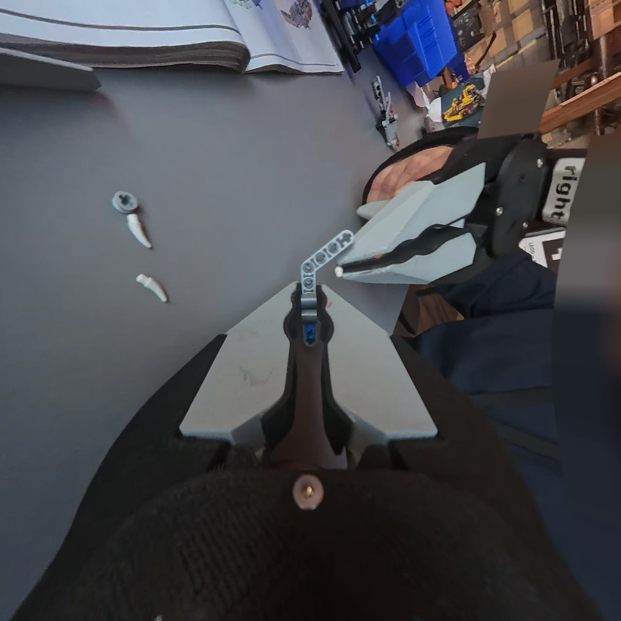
(1) I'd like the distance from the camera to the spot at pixel x=245, y=465. (Unit: mm)
Solution: about 57 mm
(2) Estimate, in the real 3D scene, the distance from the spot at pixel x=245, y=465 to the spot at pixel x=84, y=195. (Unit: mm)
Solution: about 107 mm
(3) In this picture, how far from the camera is the spot at pixel x=84, y=195? (Unit: mm)
Solution: about 93 mm
